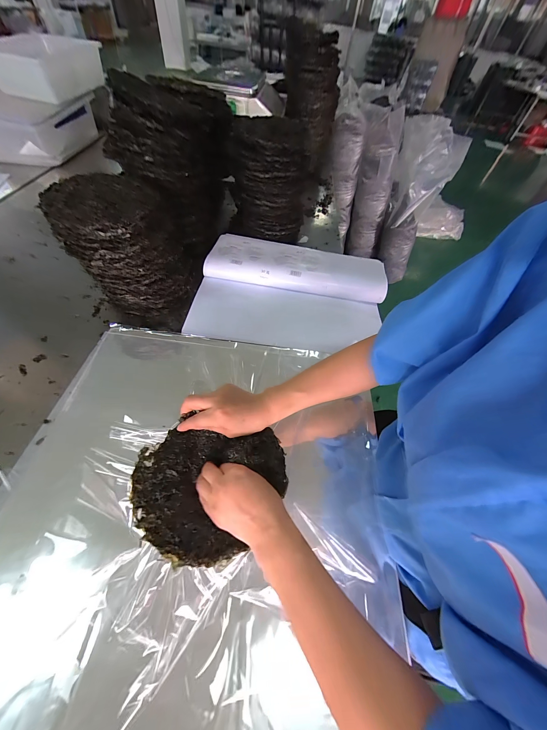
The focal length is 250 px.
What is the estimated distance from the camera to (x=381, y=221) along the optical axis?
1.734m

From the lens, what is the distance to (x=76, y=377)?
486 millimetres

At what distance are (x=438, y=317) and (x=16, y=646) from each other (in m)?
0.595

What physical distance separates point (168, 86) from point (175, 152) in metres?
0.238

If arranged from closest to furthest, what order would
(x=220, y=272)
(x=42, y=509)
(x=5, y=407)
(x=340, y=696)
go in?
(x=340, y=696) < (x=42, y=509) < (x=5, y=407) < (x=220, y=272)

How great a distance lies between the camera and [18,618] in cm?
30.2

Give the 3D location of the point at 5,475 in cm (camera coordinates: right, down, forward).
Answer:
(-40.1, 16.6, 38.1)

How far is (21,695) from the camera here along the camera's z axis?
0.868 ft

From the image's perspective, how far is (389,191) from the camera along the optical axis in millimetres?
1640

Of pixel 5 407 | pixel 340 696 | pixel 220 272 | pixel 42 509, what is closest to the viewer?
pixel 340 696

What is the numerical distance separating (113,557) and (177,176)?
0.738m

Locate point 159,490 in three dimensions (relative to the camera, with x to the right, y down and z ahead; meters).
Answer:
(-0.147, 0.161, 0.327)

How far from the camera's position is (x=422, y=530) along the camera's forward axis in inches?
9.87

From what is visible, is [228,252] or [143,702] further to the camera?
[228,252]

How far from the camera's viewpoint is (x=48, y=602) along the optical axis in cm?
31.3

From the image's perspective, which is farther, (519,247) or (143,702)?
(143,702)

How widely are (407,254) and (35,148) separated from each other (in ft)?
6.484

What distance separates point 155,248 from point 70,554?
506mm

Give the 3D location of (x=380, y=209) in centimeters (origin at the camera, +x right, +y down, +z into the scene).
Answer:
(70.5, -103.1, 168.5)

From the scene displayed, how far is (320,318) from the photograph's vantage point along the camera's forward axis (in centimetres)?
66.7

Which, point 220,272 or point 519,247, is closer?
point 519,247

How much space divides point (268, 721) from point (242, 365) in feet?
1.525

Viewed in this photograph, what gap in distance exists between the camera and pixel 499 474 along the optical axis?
0.547 feet
